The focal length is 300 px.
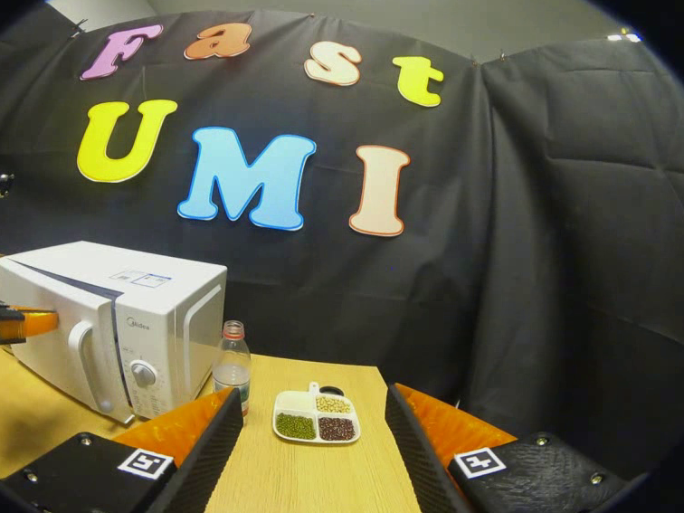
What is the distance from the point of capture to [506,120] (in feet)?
2.360

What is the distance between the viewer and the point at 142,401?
31.0 centimetres

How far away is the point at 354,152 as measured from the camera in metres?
0.816

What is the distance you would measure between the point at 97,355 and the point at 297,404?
37.2cm

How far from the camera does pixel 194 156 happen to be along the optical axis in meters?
0.722

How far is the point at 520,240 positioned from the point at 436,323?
1.243ft

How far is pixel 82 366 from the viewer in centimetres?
24.4

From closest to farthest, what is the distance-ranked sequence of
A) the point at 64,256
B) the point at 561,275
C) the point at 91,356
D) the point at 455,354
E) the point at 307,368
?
the point at 91,356, the point at 64,256, the point at 561,275, the point at 307,368, the point at 455,354

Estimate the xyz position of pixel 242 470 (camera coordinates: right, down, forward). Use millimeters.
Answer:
(-132, 344, 291)

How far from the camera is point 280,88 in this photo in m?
0.771

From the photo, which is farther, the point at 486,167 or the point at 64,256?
the point at 486,167

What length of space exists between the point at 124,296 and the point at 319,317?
56.6cm

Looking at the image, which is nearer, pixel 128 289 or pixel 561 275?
pixel 128 289

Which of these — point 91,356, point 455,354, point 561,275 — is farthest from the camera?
point 455,354

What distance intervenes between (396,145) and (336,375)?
0.764 m

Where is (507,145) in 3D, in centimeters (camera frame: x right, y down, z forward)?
(50.1, -38.0, 71.6)

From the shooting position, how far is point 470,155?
0.831 meters

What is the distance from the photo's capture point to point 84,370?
24.7cm

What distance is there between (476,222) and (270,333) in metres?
0.703

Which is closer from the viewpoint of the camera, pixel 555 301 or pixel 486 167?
pixel 555 301

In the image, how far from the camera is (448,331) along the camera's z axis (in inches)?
33.13

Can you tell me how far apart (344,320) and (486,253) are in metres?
0.458

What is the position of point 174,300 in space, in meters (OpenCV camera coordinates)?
(-0.221, 0.065, 0.336)
